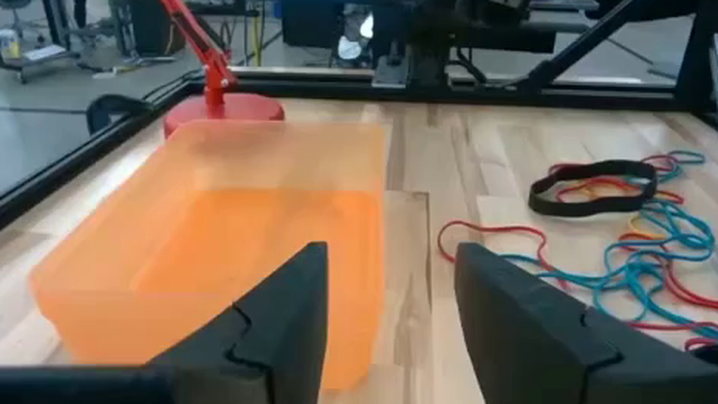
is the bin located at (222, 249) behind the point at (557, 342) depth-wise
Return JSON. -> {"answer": true}
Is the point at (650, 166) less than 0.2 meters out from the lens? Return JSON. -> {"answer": false}
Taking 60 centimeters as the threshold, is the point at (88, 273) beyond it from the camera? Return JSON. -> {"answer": false}
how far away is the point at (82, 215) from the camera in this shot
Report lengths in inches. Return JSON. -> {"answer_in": 13.8}
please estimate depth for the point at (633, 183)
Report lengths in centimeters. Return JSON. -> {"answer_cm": 38.8}
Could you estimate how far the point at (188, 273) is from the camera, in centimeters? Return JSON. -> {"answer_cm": 30.0}
